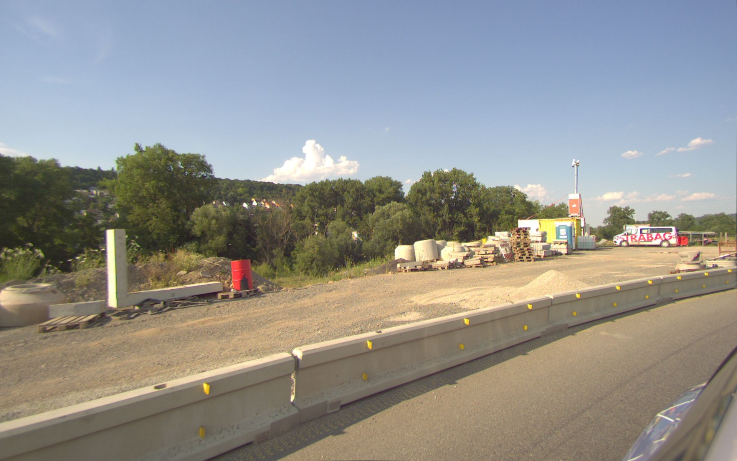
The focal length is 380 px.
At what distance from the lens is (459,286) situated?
11.1 m

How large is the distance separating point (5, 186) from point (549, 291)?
336 ft

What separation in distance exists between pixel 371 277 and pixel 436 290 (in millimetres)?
4762

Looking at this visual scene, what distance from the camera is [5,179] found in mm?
76079

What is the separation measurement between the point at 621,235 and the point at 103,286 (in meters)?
44.3

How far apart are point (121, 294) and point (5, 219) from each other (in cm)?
9277

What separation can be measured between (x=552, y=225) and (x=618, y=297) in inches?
1147

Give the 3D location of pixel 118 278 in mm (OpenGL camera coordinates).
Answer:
(-5846, -1207, -9074)

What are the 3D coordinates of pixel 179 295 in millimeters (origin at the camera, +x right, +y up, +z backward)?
(-4923, -1782, -10180)

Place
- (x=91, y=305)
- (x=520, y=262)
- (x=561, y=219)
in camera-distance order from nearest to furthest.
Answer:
(x=91, y=305), (x=520, y=262), (x=561, y=219)

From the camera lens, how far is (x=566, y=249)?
26.2 metres

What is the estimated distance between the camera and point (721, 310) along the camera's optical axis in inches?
261

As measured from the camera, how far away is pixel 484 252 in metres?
18.6

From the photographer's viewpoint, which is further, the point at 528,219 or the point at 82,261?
the point at 528,219

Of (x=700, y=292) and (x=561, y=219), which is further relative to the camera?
(x=561, y=219)

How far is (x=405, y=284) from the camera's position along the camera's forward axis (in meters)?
11.9

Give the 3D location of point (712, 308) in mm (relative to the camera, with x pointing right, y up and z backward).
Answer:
(6245, -1423, -6823)

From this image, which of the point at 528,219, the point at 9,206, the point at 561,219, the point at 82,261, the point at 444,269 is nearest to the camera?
the point at 82,261

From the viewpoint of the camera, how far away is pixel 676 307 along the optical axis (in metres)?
6.98

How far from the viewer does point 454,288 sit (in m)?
10.3

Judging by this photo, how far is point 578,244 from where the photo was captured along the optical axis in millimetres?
31747

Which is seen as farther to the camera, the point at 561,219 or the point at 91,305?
the point at 561,219

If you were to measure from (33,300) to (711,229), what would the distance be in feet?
181
